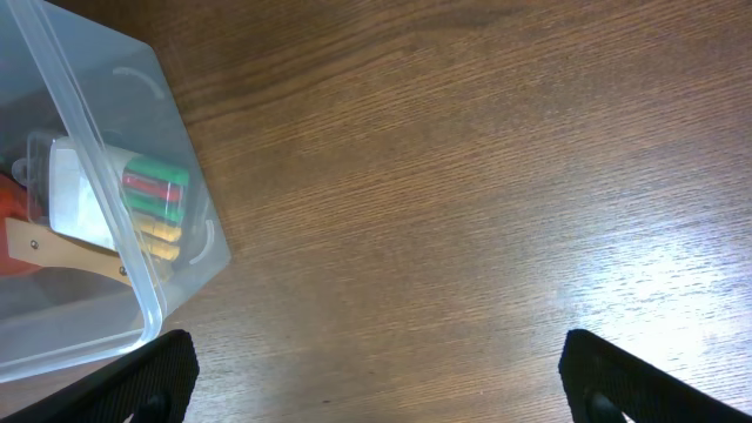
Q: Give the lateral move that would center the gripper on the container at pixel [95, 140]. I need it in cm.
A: left by 13.0 cm
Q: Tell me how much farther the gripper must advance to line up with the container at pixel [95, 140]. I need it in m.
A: approx. 0.101 m
